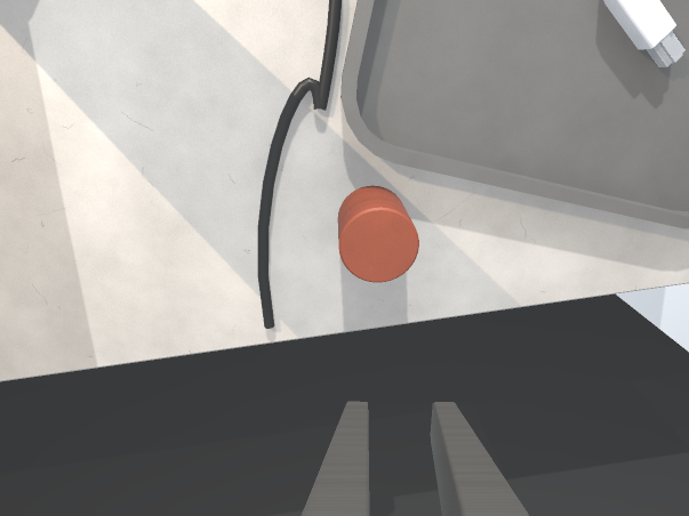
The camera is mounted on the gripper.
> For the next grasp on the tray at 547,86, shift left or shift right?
right
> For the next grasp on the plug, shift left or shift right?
right
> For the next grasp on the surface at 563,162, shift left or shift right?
right
